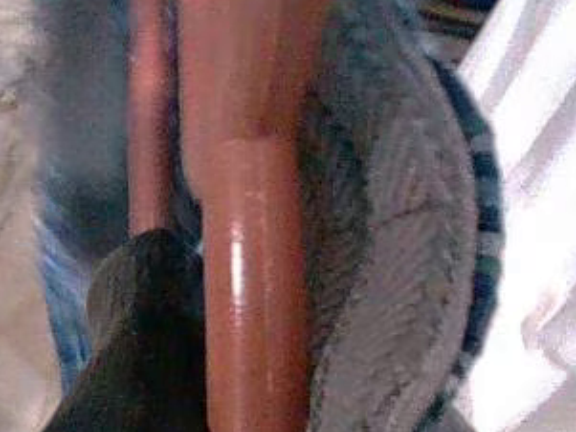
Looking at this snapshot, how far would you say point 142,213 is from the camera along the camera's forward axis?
11.1 cm

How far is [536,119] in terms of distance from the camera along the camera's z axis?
625 mm

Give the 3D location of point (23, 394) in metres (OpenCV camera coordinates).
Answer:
(-0.336, 0.228, 0.943)

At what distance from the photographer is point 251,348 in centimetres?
6.1

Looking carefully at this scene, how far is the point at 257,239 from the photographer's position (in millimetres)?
62

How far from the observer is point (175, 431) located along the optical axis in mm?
60

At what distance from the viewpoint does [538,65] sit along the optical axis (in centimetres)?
61.9

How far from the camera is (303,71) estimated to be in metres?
0.061

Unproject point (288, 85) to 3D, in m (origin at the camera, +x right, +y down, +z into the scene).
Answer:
(0.000, -0.010, 0.061)

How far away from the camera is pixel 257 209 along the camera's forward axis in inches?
2.44

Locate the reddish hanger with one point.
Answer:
(257, 140)
